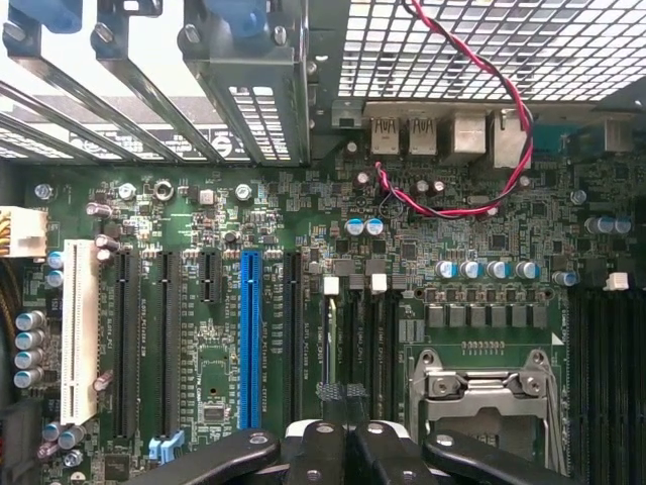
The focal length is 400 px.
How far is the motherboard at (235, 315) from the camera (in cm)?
20.4
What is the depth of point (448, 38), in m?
0.096
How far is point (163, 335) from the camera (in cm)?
19.5
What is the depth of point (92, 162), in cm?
19.6
